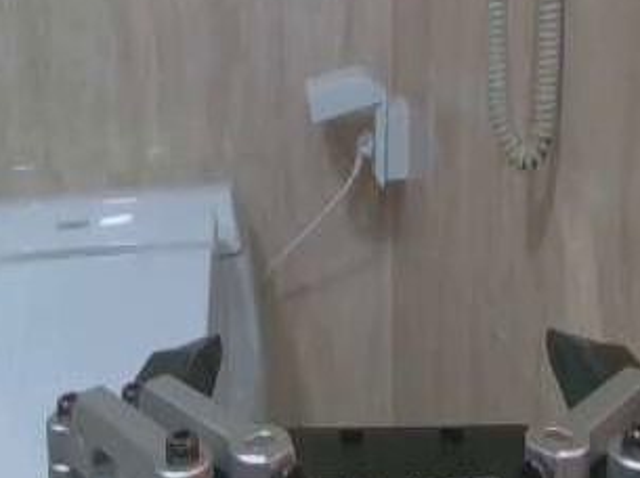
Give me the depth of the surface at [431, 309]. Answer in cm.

100 centimeters

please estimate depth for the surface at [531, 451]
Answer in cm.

15 centimeters

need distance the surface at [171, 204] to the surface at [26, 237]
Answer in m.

0.19 meters

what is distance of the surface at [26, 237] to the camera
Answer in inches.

37 inches

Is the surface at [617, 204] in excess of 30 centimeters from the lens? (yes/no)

Yes

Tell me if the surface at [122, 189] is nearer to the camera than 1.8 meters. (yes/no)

Yes

